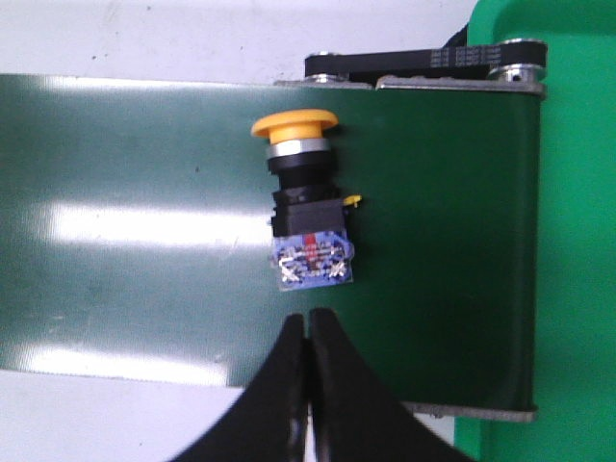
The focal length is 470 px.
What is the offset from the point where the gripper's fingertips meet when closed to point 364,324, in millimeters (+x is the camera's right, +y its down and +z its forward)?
(25, 18, 108)

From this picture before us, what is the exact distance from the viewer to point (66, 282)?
0.232 metres

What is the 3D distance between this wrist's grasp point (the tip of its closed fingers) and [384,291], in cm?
11.3

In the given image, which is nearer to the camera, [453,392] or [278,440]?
[278,440]

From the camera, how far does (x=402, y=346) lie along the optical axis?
0.222 metres

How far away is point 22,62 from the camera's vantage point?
0.311m

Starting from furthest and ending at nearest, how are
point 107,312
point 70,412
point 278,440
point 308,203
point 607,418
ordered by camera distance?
point 70,412, point 607,418, point 107,312, point 308,203, point 278,440

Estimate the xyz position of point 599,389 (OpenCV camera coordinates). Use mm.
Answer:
(173, 100, 281)

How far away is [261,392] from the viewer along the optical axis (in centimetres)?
7.8

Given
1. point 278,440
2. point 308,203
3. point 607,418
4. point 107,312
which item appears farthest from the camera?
point 607,418

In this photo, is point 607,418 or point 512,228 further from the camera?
point 607,418

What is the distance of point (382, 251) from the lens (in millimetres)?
225

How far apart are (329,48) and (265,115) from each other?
9.9 cm

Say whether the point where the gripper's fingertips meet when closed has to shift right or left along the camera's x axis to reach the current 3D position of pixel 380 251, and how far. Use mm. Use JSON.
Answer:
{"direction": "right", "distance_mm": 33}

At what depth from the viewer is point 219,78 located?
12.04 inches

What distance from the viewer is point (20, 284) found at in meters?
0.233

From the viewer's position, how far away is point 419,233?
225 mm

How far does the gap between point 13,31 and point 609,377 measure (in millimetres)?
430

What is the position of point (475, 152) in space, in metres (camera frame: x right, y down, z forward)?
(0.081, -0.032, 0.225)

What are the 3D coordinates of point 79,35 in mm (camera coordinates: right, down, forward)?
(-146, -120, 311)

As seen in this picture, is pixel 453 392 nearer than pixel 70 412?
Yes

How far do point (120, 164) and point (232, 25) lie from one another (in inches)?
5.09

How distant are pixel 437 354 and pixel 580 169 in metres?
0.155

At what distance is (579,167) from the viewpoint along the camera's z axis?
28.8cm

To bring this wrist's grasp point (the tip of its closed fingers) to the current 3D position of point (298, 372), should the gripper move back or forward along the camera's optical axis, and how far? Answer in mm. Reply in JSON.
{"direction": "back", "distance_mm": 28}

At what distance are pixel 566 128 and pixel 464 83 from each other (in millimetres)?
104

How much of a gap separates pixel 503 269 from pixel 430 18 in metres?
0.169
